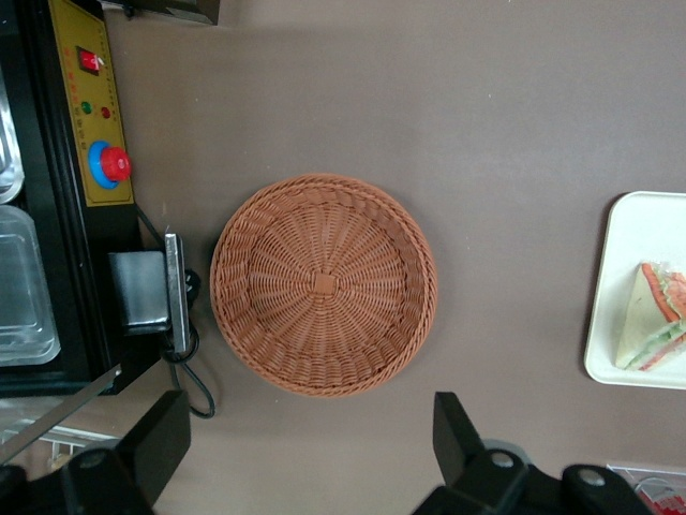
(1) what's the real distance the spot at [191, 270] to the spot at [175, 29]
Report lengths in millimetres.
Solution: About 317 mm, straight-line.
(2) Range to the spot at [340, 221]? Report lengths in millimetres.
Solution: Its depth is about 552 mm.
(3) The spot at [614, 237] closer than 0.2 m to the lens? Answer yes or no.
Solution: No.
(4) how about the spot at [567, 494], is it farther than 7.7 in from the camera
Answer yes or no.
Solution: No.
